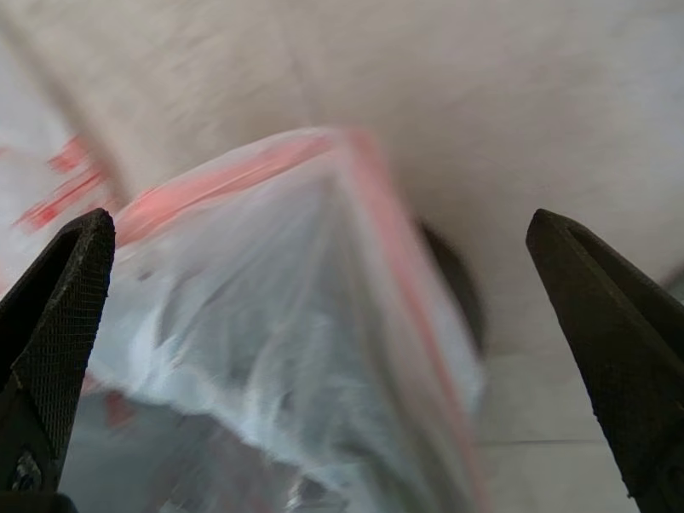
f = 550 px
Give me the range from the camera to pixel x=444, y=55. [centimetres] Digits only. Answer: 36
Pixel x=187, y=48 vs pixel x=408, y=47: how much deeper into the scene is the first in centimetres? Digits only. Answer: 6
depth from camera for pixel x=152, y=54
[centimetres] Digits only. Answer: 44
